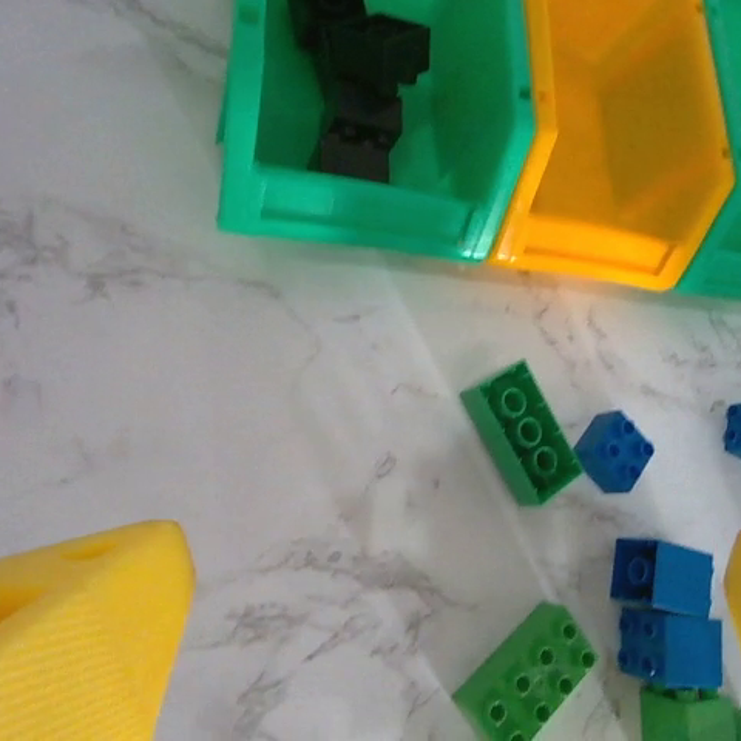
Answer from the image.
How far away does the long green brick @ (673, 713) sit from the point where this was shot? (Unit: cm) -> The camera is 29.0 centimeters from the long green brick @ (673, 713).
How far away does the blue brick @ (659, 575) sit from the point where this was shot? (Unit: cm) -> The camera is 29.4 centimeters from the blue brick @ (659, 575).
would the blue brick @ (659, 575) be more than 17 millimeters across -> yes
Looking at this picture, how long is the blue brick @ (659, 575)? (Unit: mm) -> That's around 49 millimeters.
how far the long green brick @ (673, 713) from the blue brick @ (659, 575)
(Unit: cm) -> It comes to 6.7 centimeters.
